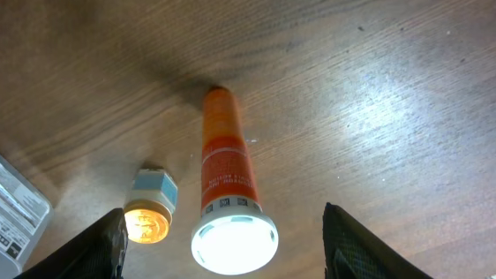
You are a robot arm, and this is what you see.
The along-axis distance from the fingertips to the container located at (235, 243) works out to 1.0 cm.
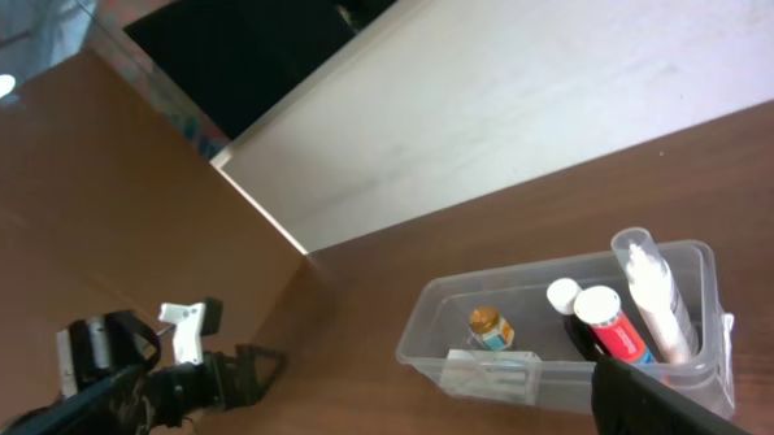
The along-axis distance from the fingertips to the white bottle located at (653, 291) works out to 23.2 cm.
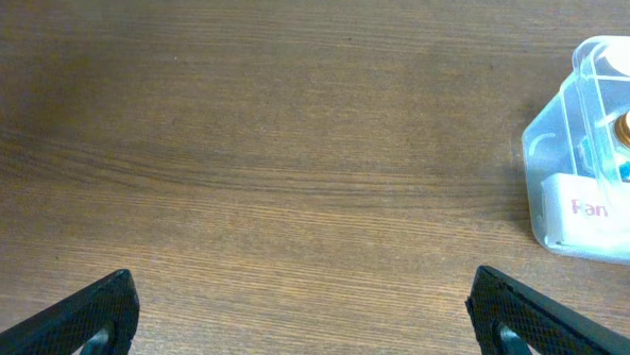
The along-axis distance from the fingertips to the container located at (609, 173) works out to 9.9 cm.
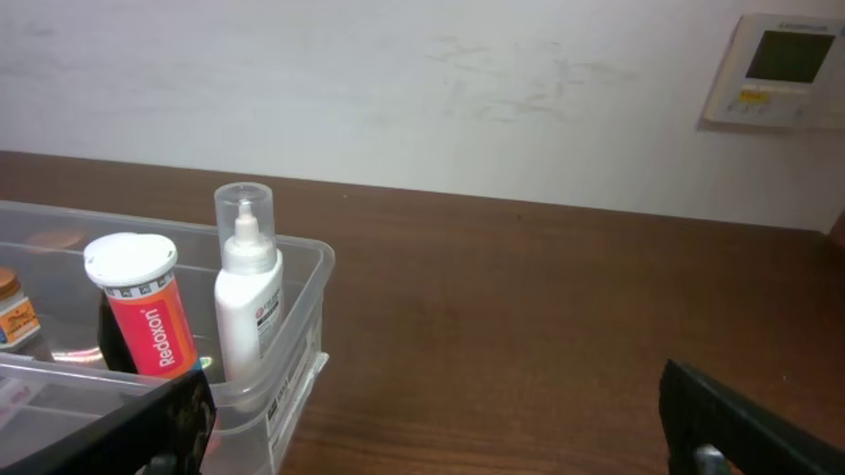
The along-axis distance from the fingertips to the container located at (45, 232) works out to 19.6 cm.
